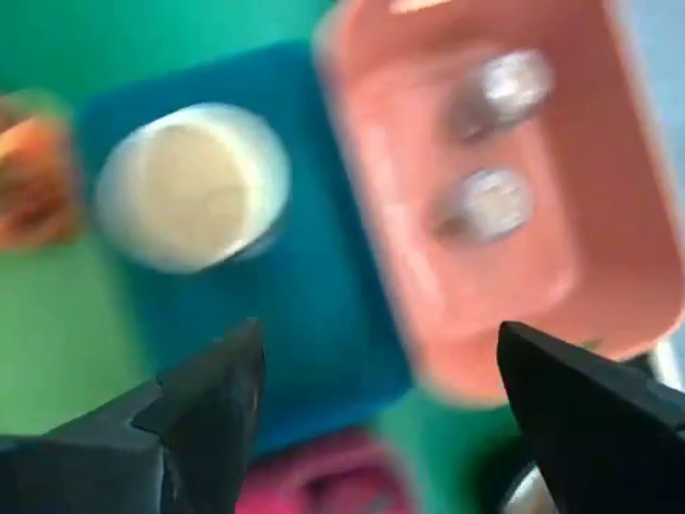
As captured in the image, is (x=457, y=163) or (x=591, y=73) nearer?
(x=591, y=73)

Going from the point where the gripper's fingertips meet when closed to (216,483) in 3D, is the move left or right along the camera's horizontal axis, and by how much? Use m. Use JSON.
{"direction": "left", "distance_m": 0.032}

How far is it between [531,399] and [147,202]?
142 mm

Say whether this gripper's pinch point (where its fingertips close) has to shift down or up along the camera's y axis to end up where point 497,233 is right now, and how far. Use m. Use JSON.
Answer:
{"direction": "up", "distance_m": 0.031}

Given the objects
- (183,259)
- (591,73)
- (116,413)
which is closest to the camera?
(116,413)

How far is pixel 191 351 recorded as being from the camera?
0.281 metres

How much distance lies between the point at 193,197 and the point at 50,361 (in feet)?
0.600

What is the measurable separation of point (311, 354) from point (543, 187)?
0.178 metres

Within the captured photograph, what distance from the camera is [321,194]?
0.934 feet

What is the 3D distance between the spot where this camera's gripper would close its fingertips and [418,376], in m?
0.130

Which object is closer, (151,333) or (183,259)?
(183,259)

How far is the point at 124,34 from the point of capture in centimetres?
28.0

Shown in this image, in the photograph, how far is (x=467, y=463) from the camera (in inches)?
11.39

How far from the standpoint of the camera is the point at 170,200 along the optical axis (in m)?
0.169

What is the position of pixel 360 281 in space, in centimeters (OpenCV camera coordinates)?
(1.1, 1.5, 28.2)

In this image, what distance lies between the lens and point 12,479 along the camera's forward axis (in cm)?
3.6

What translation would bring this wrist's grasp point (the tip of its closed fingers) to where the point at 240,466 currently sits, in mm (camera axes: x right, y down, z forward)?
(-30, 20, -22)

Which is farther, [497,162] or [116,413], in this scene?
[497,162]

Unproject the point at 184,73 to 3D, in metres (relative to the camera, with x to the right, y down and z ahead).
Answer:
(-0.073, -0.085, 0.215)

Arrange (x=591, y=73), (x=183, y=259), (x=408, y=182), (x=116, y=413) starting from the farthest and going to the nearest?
(x=408, y=182), (x=591, y=73), (x=183, y=259), (x=116, y=413)

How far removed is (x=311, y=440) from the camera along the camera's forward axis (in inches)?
9.72

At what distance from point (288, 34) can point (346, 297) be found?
16.6 centimetres

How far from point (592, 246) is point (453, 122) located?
111 millimetres

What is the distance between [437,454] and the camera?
288mm

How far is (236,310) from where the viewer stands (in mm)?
284

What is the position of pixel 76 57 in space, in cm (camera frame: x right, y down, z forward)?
(-15.9, -11.9, 27.7)
